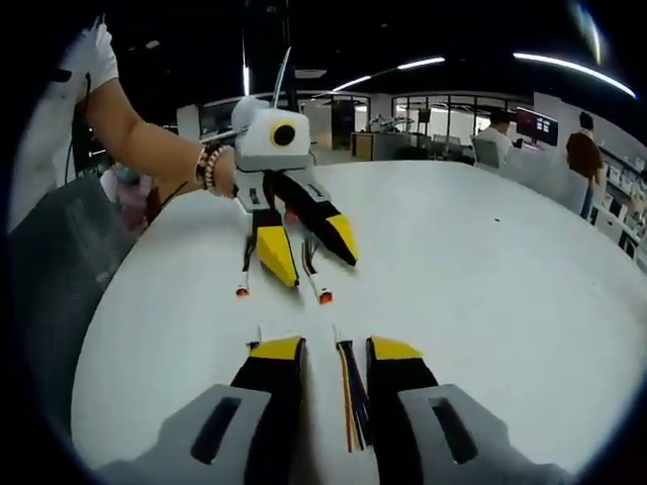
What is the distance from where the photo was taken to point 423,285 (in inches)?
6.60

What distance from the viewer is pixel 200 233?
10.51 inches

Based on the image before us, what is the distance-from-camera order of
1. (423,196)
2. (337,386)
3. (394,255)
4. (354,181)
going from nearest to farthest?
(337,386)
(394,255)
(423,196)
(354,181)

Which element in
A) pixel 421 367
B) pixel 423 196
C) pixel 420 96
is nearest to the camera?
pixel 421 367

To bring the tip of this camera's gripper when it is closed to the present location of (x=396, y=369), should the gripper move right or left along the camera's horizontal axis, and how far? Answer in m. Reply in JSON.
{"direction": "right", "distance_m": 0.017}

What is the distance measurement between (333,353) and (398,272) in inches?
3.87

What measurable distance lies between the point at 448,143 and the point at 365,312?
5.081 metres

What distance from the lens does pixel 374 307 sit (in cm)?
15.1

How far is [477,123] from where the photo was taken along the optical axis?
142.74 inches

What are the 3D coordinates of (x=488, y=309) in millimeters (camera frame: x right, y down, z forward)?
(131, 53, 134)

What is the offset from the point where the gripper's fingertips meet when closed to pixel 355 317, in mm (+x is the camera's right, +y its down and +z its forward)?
(6, -4, 16)

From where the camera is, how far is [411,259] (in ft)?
0.660

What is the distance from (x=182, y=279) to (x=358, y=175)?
17.61 inches

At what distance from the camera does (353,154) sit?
4.912 m

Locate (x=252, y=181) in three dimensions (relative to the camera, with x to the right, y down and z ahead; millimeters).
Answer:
(-76, -63, 193)

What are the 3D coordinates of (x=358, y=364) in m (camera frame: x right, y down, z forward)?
(0.017, 0.070, 0.111)

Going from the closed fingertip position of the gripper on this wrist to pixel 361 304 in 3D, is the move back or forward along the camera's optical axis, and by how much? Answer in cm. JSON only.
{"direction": "forward", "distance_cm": 2.7}

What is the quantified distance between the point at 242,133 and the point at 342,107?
5.966 m

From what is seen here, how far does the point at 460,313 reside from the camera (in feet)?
0.447

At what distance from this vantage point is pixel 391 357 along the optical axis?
0.088 meters

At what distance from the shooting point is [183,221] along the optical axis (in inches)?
12.31

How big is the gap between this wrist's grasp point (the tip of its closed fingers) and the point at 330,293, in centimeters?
4.2

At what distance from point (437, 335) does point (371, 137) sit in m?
4.880

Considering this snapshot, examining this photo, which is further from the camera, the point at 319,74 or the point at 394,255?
the point at 319,74

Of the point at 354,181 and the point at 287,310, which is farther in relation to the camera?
the point at 354,181

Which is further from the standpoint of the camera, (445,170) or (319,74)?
(319,74)

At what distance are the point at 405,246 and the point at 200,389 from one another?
226mm
